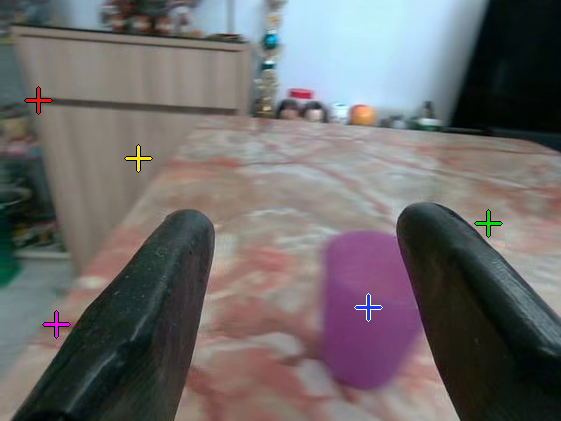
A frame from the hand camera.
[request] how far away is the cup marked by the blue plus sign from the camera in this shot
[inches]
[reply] Roughly 7.4 in
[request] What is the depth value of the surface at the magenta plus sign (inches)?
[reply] Roughly 10.1 in
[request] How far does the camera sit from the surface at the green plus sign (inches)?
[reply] Roughly 18.5 in
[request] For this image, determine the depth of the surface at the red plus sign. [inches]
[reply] Roughly 39.0 in
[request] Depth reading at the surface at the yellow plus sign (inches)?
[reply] Roughly 42.7 in
